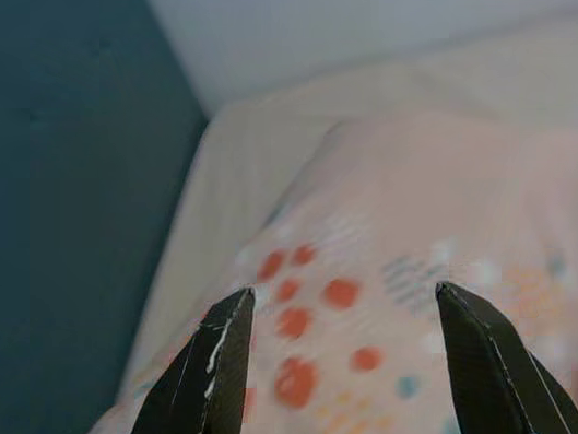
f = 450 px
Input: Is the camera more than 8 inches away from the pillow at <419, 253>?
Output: yep
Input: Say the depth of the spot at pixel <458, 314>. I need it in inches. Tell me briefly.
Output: It's about 3.8 inches away.
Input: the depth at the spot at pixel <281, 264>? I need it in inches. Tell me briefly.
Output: That's 15.7 inches.
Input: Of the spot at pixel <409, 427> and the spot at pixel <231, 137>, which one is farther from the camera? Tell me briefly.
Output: The farther one is the spot at pixel <231, 137>.
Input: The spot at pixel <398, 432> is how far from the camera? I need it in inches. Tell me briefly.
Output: 10.8 inches, roughly.
